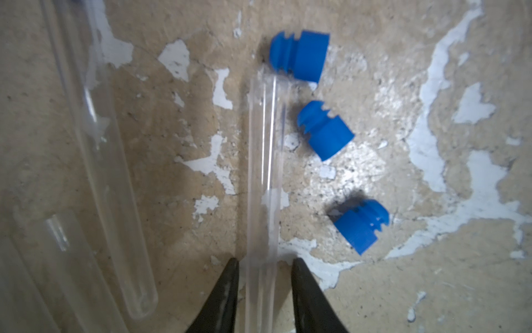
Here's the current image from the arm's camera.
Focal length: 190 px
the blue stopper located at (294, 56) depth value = 0.07 metres
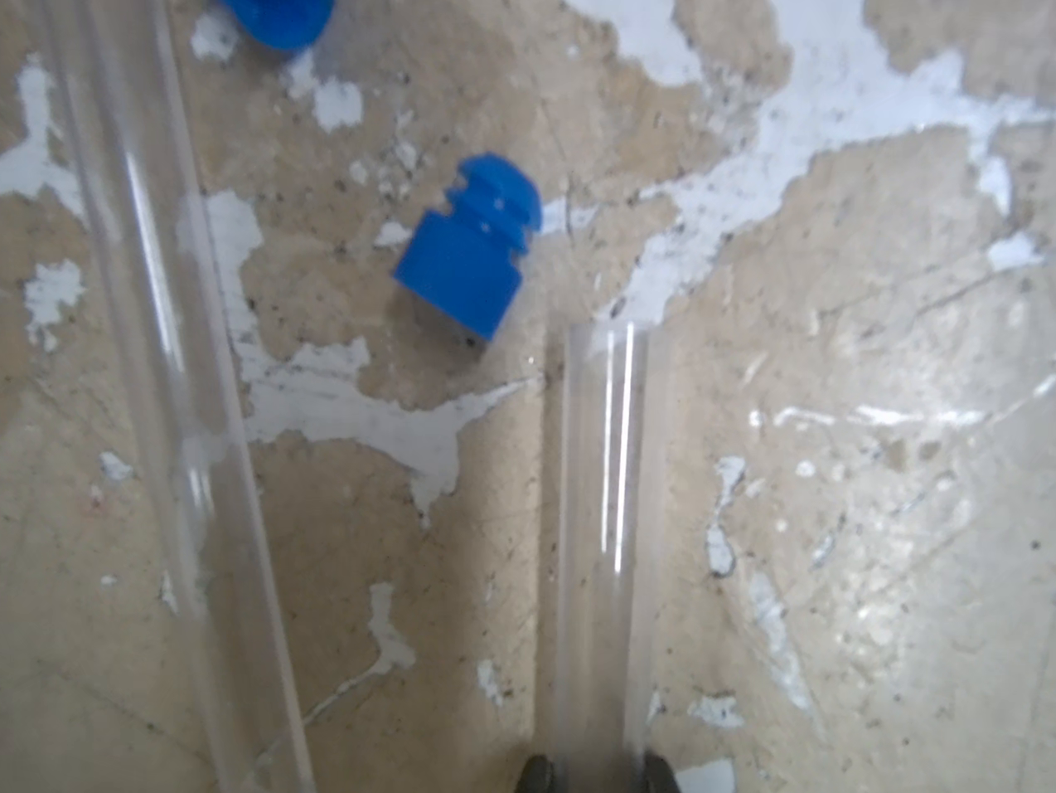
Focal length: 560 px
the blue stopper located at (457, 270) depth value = 0.08 metres
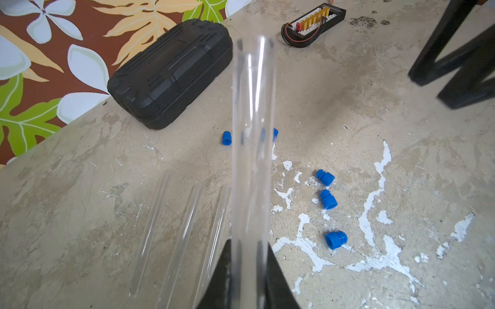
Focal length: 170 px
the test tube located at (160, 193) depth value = 0.27 metres
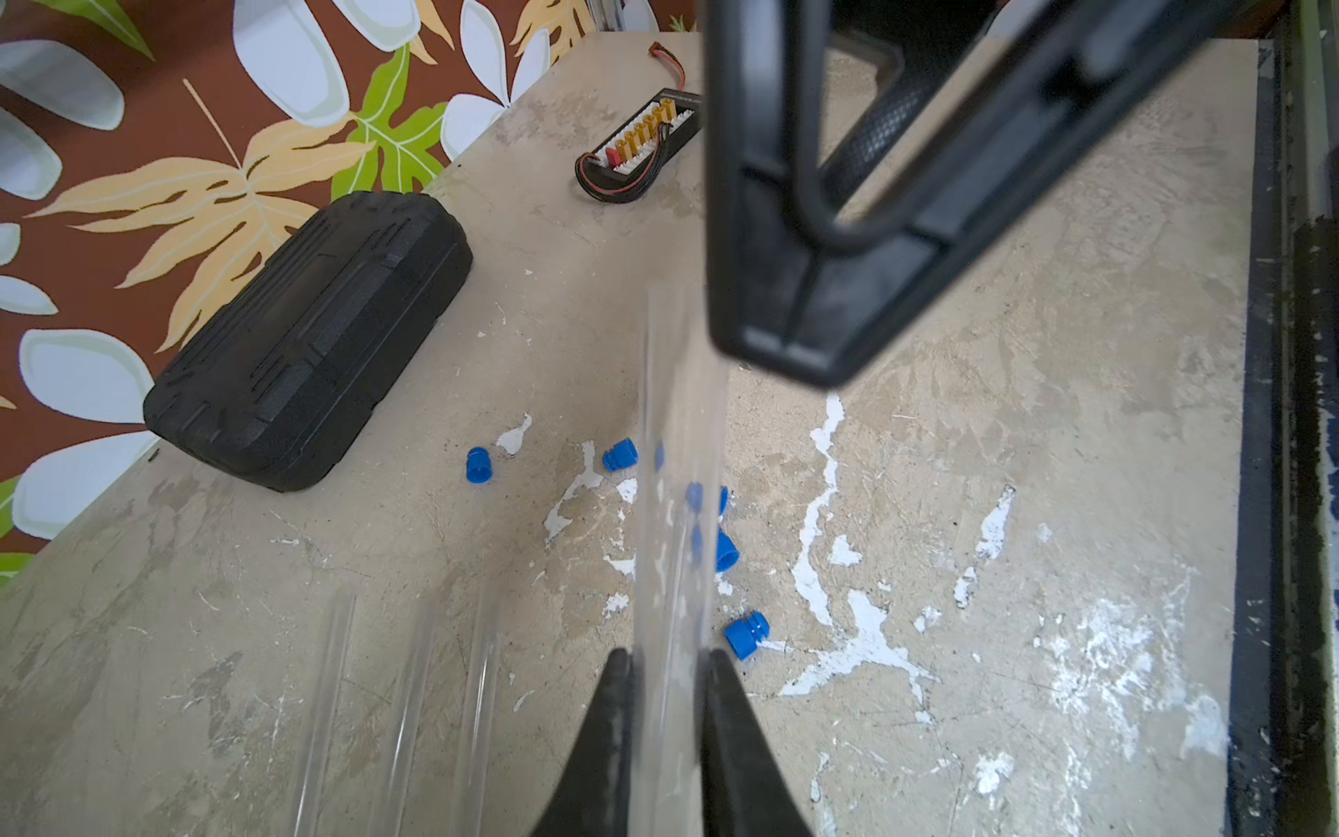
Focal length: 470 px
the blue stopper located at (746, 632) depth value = 0.23 metres
